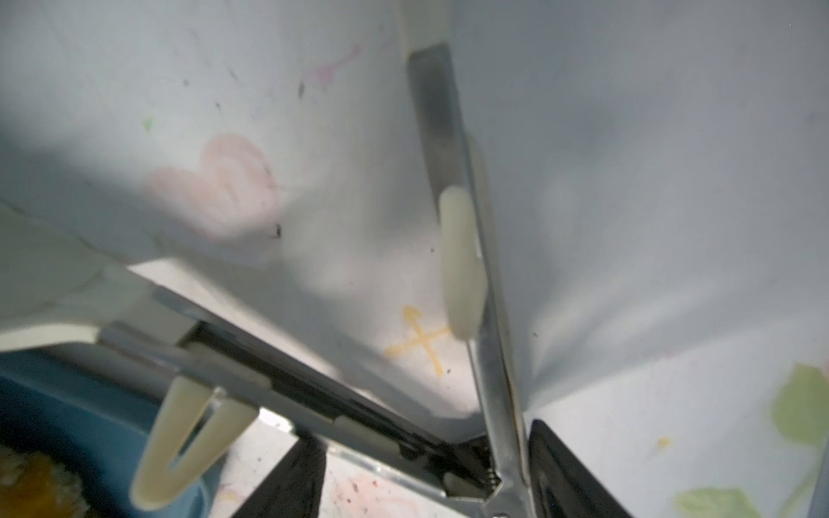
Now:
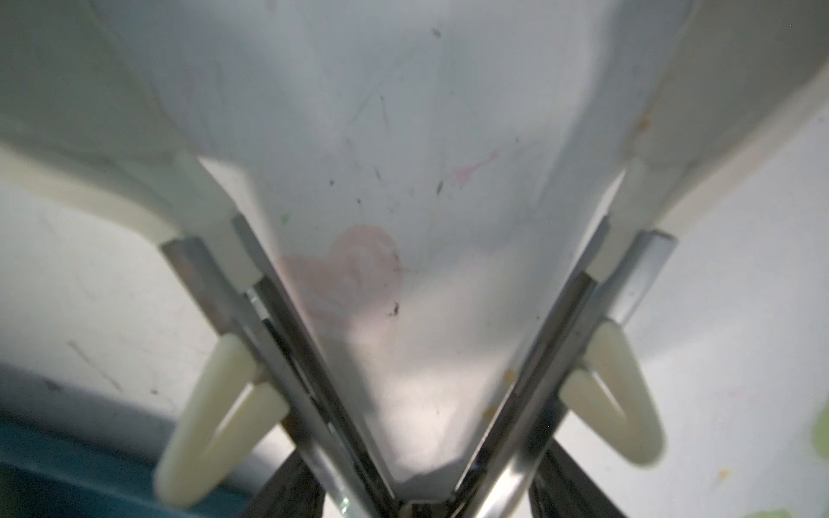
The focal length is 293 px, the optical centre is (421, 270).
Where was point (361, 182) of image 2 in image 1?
[216, 83]
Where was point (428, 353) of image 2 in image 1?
[319, 280]
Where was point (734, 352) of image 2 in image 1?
[672, 305]
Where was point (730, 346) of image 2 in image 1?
[666, 296]
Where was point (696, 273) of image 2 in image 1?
[618, 204]
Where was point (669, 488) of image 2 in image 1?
[601, 451]
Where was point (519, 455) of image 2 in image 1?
moved
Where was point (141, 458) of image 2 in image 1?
[73, 364]
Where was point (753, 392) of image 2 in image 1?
[698, 353]
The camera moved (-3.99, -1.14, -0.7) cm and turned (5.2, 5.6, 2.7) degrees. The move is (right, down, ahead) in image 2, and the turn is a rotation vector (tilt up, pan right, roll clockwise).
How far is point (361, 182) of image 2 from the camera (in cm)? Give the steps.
In image 1: (216, 83)
Lens distortion: small, but non-square pixels can throw off triangulation
Estimated depth ≈ 7.1 cm
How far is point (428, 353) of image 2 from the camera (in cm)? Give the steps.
In image 1: (319, 280)
Lens distortion: small
Without the rotation = (319, 280) rotated by (-5.2, -5.6, -2.7) degrees = (286, 313)
Disparity in x = 286 − 428 = -142 px
Pixels from centre = 286 − 421 = -135 px
Depth = (focal length × move right − pixels from centre × move ahead) / disparity = (293 × (-3.99) − (-135) × (-0.7)) / (-142) = (-1169.07 − 94.5) / (-142) = -1263.57 / (-142) = 8.9 cm
